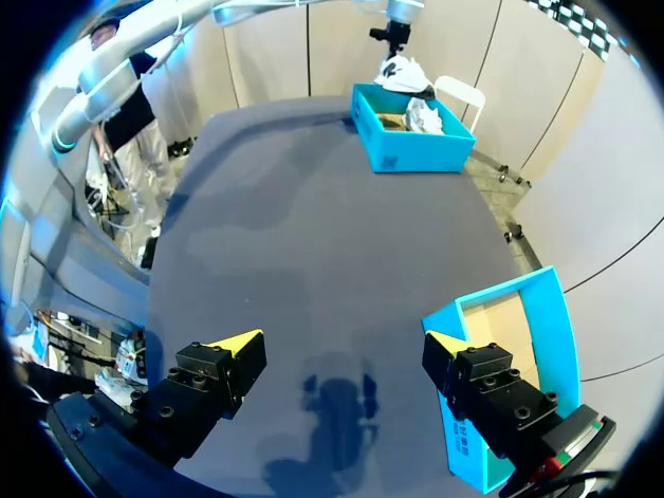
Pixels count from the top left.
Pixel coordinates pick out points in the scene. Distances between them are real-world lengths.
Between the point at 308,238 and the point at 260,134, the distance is 48.8 cm.
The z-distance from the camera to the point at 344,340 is 38.9 cm.
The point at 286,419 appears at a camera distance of 31.4 cm.
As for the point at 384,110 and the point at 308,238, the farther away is the point at 384,110.
